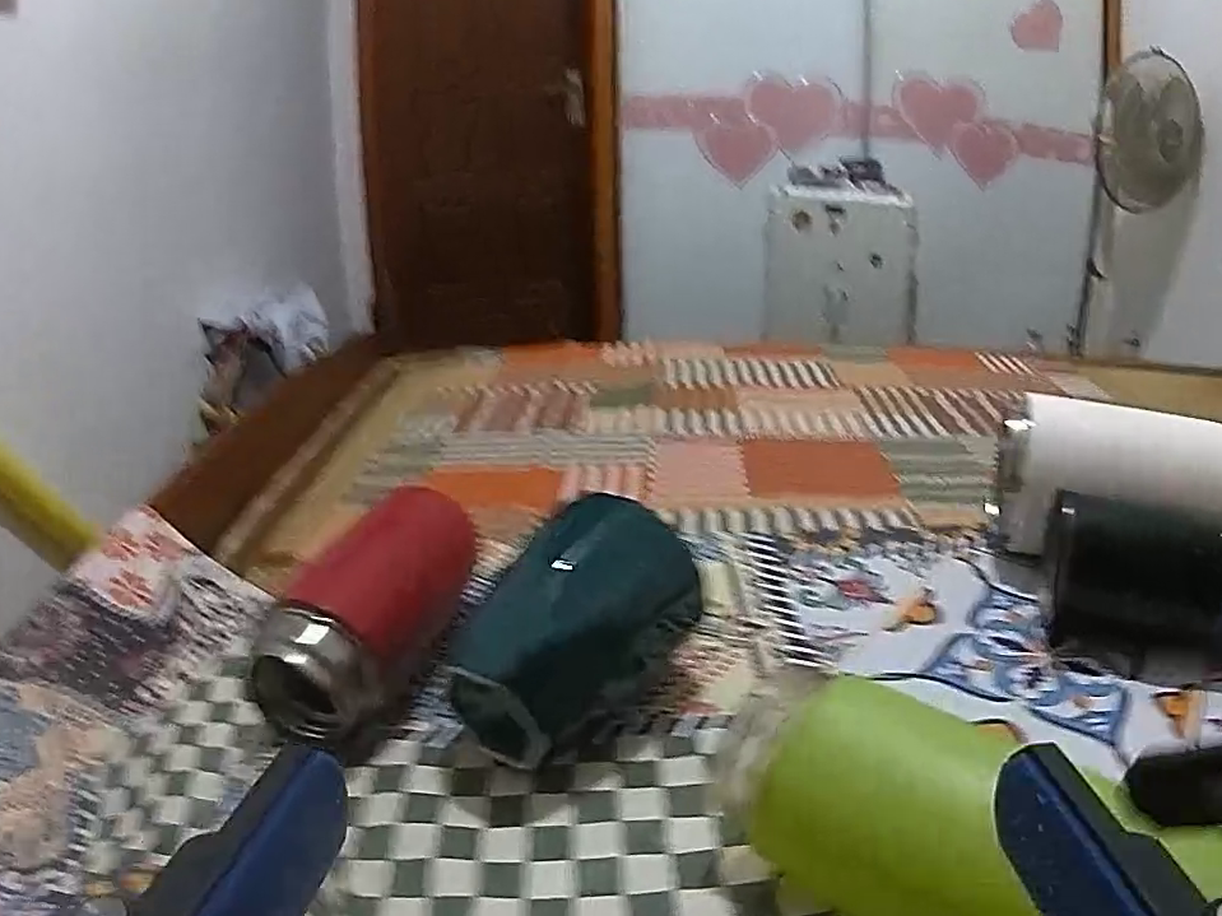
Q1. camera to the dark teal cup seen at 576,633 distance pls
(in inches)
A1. ~9.7 in.

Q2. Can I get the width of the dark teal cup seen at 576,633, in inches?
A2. ~2.5 in.

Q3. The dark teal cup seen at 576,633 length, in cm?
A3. ~9.9 cm.

